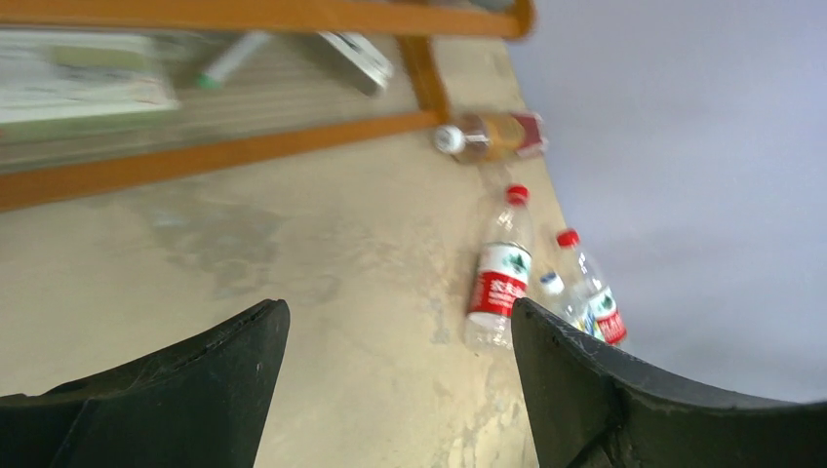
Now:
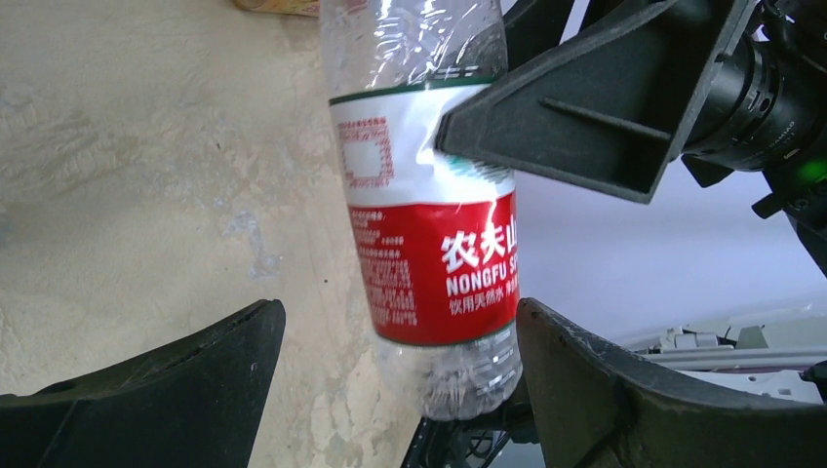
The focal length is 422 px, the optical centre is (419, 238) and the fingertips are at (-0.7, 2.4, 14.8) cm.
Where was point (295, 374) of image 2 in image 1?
[445, 417]
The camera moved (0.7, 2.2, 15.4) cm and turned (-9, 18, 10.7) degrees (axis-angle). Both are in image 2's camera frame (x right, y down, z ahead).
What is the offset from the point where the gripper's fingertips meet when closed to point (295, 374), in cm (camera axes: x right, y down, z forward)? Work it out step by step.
Same point in image 1: (445, 417)
Lens distortion: small
Corrected for the turn = (445, 417) rotated by (9, -18, -10.7) degrees = (339, 350)
Parallax in x = 339 - 295 = 44 px
Pixels from centre = 339 - 419 = -80 px
Depth = (focal length × move right - pixels from centre × move ahead) / parallax = (422 × 0.7 - (-80) × 15.4) / 44 = (295.4 - (-1232)) / 44 = 1527.4 / 44 = 34.7 cm
Right of the camera = (x - centre x) × depth / focal length = (295 - 419) × 34.7 / 422 = -10.2 cm
Down from the camera = (y - centre y) × depth / focal length = (374 - 238) × 34.7 / 422 = 11.2 cm
From the fingertips = (right, down, depth) - fingertips = (-10.2, 11.2, 34.7) - (-0.7, 2.4, 14.8) = (-9.5, 8.8, 19.9) cm
Between the fingers? no
